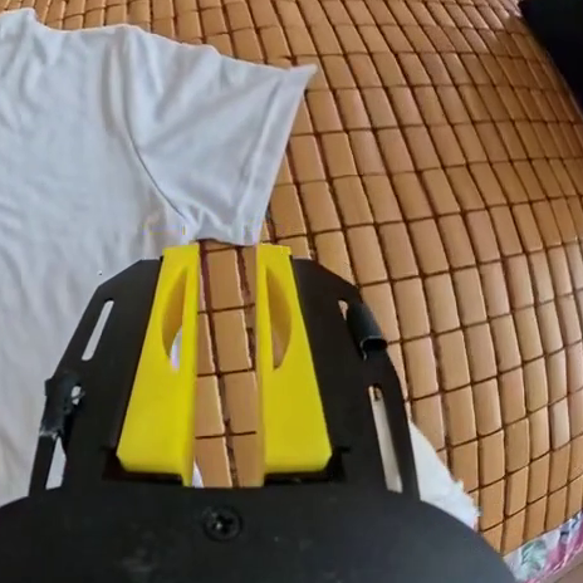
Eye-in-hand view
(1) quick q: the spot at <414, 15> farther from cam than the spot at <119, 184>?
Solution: yes
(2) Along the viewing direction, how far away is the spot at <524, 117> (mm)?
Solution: 261
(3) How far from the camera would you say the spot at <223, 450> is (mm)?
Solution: 199
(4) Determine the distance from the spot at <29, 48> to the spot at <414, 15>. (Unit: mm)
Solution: 377
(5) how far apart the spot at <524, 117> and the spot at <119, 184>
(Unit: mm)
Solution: 346
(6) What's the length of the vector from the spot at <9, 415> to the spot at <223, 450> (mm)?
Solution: 150
